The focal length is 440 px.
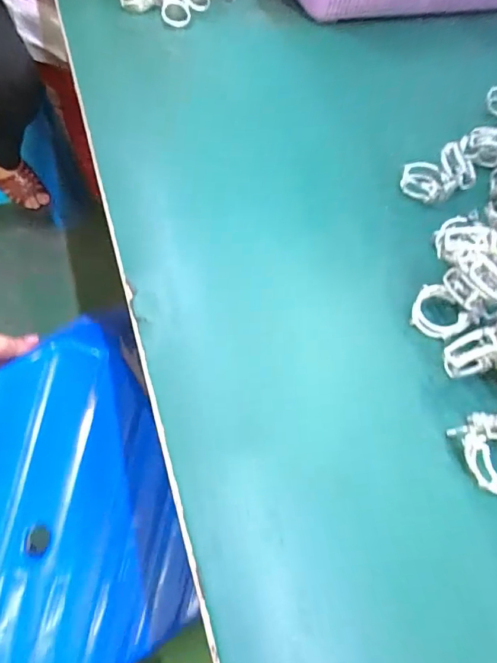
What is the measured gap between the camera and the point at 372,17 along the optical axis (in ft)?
1.290

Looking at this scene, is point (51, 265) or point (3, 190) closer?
point (3, 190)

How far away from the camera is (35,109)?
34.77 inches

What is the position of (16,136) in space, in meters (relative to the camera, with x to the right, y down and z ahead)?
(-0.494, -0.416, 0.932)

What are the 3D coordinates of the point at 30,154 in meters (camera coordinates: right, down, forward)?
(-0.485, -0.394, 0.974)

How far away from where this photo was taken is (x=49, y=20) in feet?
2.460

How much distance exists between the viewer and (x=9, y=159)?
98.0cm

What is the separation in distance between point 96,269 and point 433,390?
1.097m

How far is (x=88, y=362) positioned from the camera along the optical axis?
0.384 meters

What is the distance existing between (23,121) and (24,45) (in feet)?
0.532

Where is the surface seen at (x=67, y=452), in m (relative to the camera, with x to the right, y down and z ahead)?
(-0.162, 0.108, 0.392)

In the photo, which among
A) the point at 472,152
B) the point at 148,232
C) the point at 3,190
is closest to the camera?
the point at 472,152

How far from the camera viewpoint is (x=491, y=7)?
0.414 m

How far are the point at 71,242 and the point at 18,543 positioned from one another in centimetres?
89.3

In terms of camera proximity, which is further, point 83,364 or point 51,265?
point 51,265

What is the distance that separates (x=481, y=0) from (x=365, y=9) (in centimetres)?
11.4

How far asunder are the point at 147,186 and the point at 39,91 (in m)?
0.463

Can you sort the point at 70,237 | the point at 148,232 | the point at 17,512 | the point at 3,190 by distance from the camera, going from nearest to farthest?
the point at 17,512, the point at 148,232, the point at 3,190, the point at 70,237

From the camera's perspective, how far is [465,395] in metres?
0.195

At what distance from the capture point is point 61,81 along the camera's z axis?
2.658 feet

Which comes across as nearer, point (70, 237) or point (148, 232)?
point (148, 232)

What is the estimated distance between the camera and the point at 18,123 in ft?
3.000

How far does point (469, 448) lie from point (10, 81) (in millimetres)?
1014
